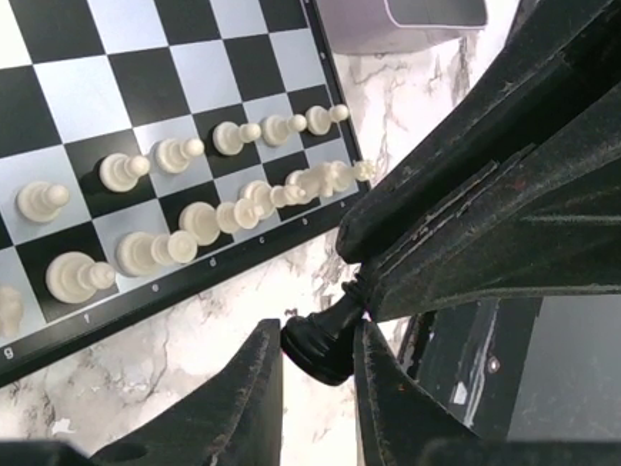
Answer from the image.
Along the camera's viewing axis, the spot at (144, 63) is 280 mm out.
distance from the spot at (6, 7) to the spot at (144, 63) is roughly 57 mm
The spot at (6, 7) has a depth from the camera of 243 mm.
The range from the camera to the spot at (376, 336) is 129 mm.
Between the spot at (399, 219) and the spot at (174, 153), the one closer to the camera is the spot at (399, 219).
